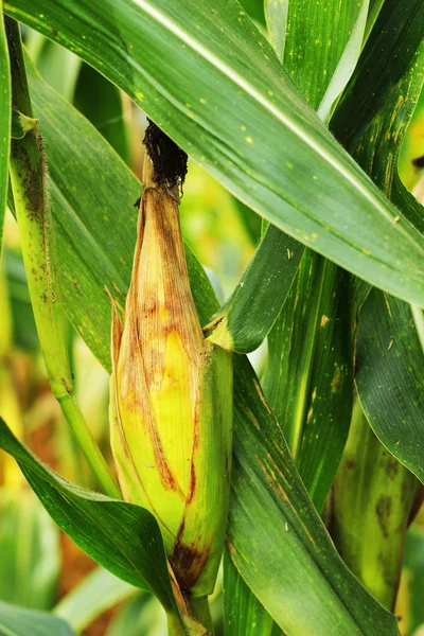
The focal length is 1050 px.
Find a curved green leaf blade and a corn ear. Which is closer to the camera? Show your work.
Curved green leaf blade: pixel (313, 371), depth ≈ 63.3 cm
Corn ear: pixel (171, 399), depth ≈ 53.8 cm
Depths: 53.8 < 63.3
Closer: corn ear
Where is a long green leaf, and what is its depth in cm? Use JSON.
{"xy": [287, 534], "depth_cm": 58.7}
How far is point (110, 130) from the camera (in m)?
0.927
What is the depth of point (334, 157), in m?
0.452
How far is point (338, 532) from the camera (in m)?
0.689
